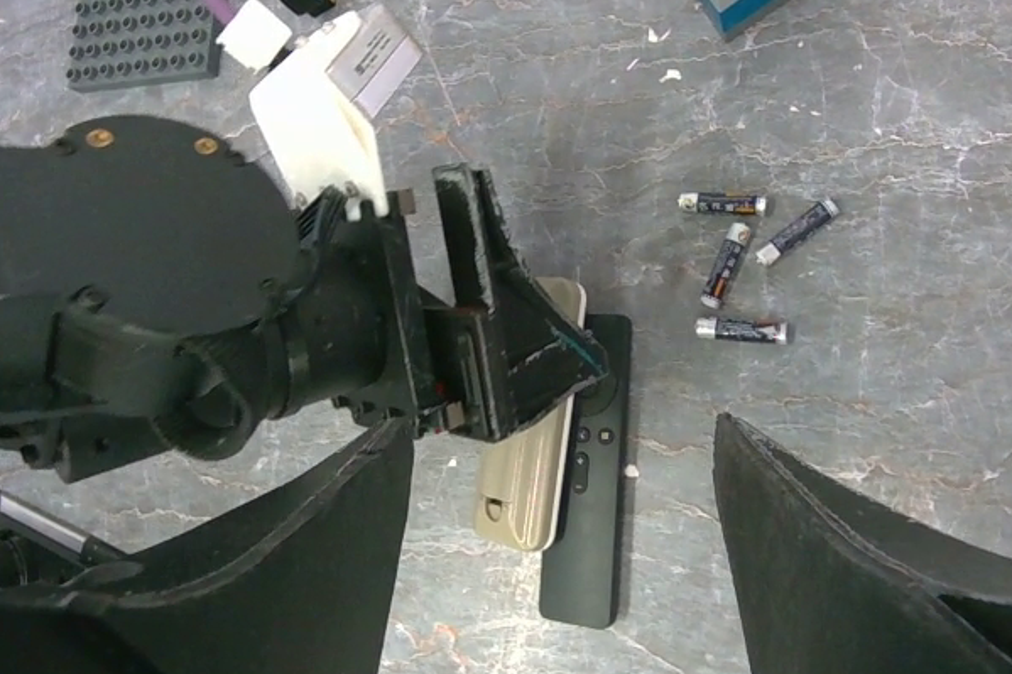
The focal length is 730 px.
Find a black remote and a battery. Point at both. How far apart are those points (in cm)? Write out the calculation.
Black remote: at (578, 559), depth: about 35.3 cm
Battery: at (793, 237), depth: about 34.1 cm
Difference in the image plane: about 18.4 cm
Depth difference = 35.3 - 34.1 = 1.2 cm
Distance = sqrt(difference in the image plane^2 + depth difference^2) = sqrt(18.4^2 + 1.2^2) = 18.4 cm
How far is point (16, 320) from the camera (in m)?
0.15
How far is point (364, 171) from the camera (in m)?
0.25
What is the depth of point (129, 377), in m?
0.17
